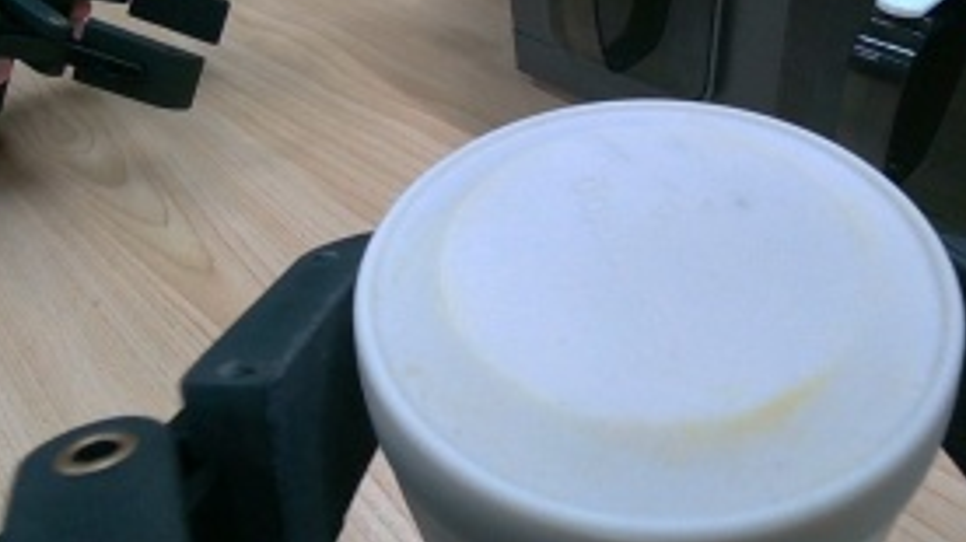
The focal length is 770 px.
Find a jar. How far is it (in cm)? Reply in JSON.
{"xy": [659, 344], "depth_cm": 6.4}
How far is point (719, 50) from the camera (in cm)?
23.0
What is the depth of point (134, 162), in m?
0.286
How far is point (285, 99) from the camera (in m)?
0.320
